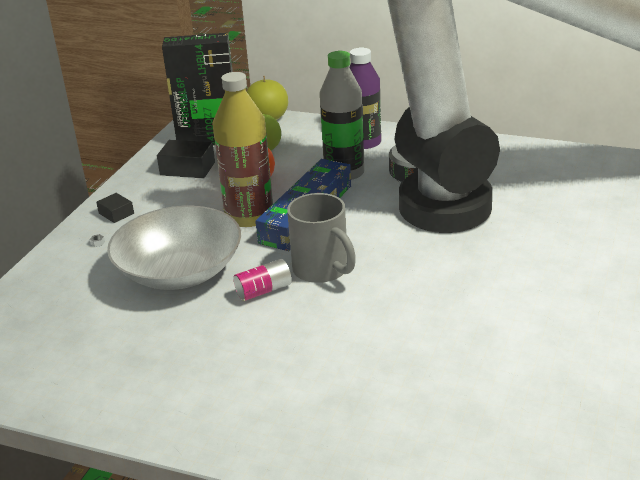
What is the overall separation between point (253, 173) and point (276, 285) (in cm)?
17.3

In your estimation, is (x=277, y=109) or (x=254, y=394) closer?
(x=254, y=394)

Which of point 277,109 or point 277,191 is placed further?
point 277,109

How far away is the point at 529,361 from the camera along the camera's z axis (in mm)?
1004

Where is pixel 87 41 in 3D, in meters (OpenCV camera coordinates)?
(-0.681, -0.581, 2.787)

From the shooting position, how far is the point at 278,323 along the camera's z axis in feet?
3.550

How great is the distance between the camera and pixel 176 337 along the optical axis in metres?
1.071

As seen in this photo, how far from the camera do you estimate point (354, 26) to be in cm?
169.9

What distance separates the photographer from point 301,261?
3.727 ft

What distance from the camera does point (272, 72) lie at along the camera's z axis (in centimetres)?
181.0

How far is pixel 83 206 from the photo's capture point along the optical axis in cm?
132.9

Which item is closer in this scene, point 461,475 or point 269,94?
point 461,475

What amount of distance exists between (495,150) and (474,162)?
1.28 inches

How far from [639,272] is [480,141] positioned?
245 millimetres

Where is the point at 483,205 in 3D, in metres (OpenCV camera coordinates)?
(0.209, -0.044, 1.214)

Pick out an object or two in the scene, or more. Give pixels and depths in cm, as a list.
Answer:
- box [313, 181]: 127.8 cm
- bottle [242, 153]: 119.9 cm

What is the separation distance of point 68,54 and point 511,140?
180.0cm

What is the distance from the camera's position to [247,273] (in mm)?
1111
